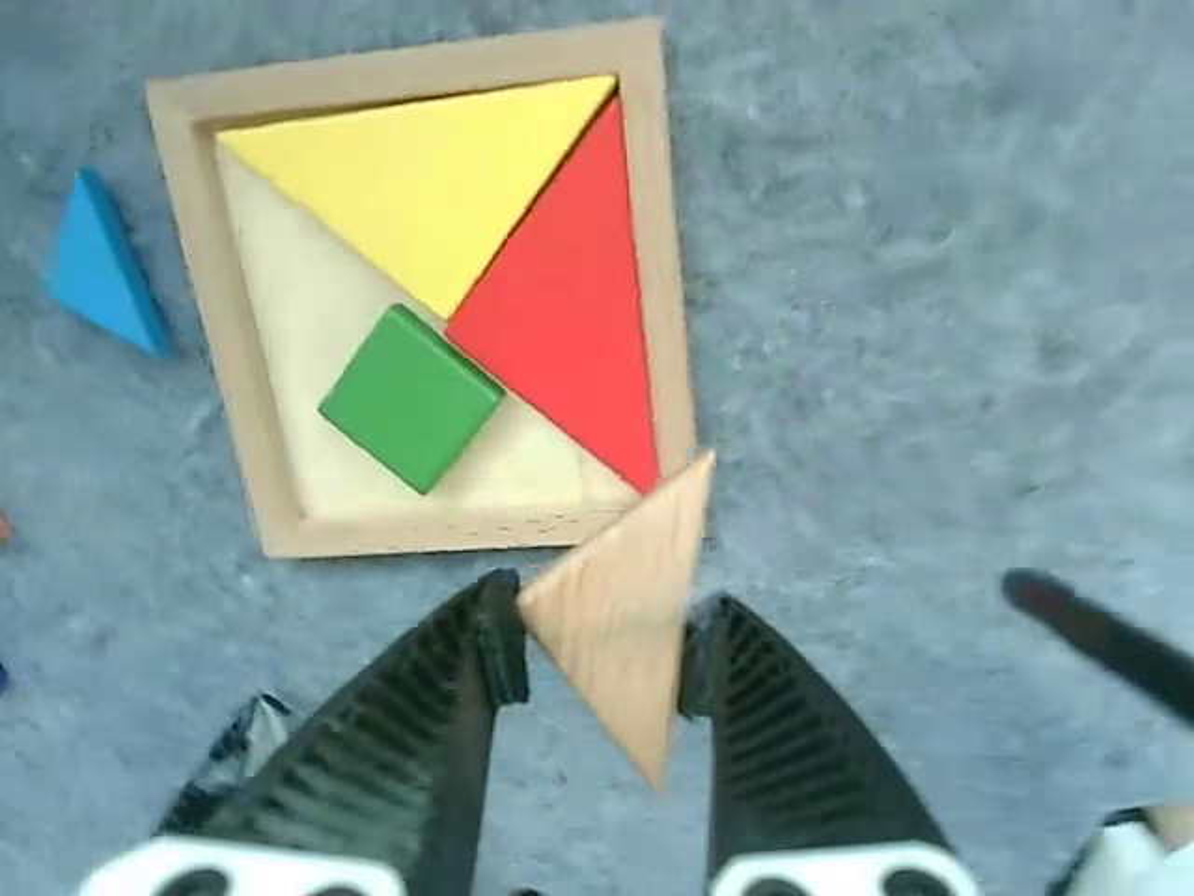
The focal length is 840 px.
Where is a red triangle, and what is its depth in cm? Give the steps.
Position in the image: (569, 308)
Endpoints: (457, 311), (641, 291)
Apparent size = √((641 − 457)² + (311 − 291)²) = 185 px
Real size ≈ 4.5 cm
Depth = focal length × real size / apparent size = 840 × 4.5 / 185 = 20.4 cm
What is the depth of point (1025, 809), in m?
0.232
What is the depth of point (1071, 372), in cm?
19.7
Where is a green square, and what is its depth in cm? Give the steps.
Position in the image: (413, 396)
Endpoints: (355, 355), (469, 446)
Apparent size = √((469 − 355)² + (446 − 355)²) = 146 px
Real size ≈ 3.6 cm
Depth = focal length × real size / apparent size = 840 × 3.6 / 146 = 20.7 cm
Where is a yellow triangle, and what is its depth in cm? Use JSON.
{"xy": [420, 178], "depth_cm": 19.7}
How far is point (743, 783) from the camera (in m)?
0.088
